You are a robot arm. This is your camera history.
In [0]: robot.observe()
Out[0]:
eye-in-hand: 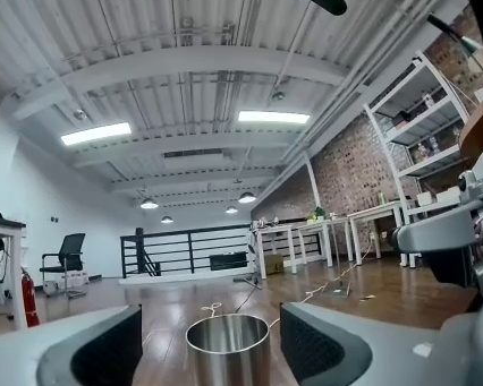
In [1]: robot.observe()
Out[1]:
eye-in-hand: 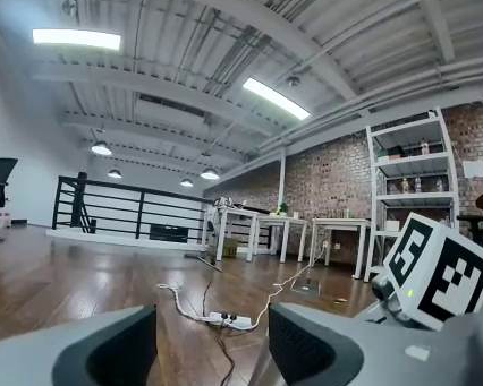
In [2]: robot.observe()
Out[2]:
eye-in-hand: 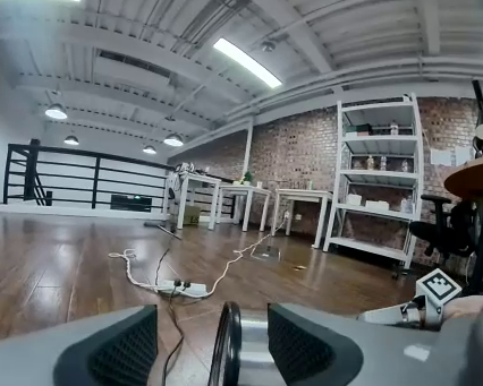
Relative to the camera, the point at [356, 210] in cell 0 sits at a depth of ten feet.
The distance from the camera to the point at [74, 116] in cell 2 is twelve feet.
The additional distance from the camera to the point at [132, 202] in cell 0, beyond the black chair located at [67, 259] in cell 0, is thirteen feet.
